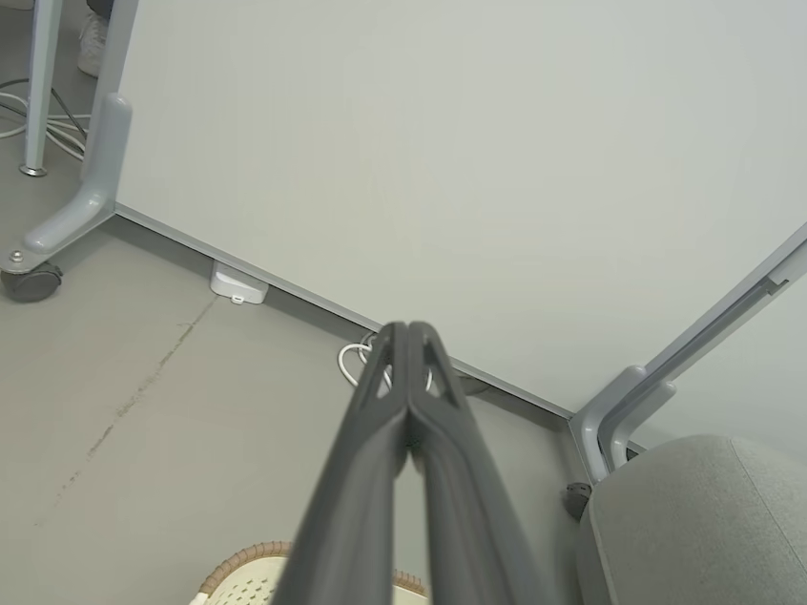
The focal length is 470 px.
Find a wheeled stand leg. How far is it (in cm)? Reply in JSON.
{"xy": [28, 273], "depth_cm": 58.0}
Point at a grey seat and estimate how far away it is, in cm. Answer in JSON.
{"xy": [719, 573], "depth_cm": 48.3}
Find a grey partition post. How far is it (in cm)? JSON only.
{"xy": [638, 390], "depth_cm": 89.8}
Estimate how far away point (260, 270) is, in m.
0.779
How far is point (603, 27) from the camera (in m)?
0.564
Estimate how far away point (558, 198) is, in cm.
69.0
